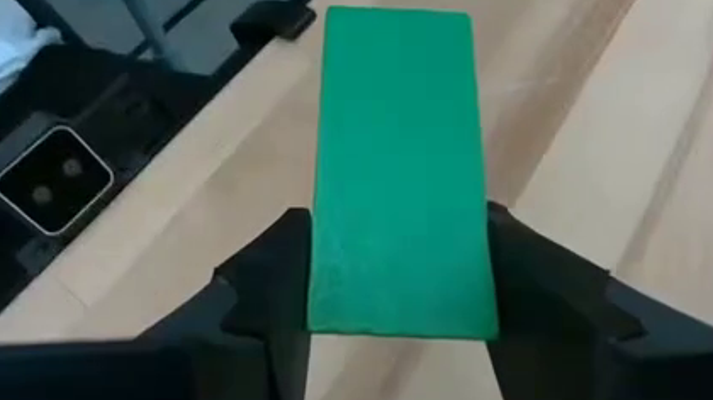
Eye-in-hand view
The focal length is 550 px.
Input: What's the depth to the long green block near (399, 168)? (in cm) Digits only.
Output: 9.7
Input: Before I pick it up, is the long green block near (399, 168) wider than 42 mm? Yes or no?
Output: no
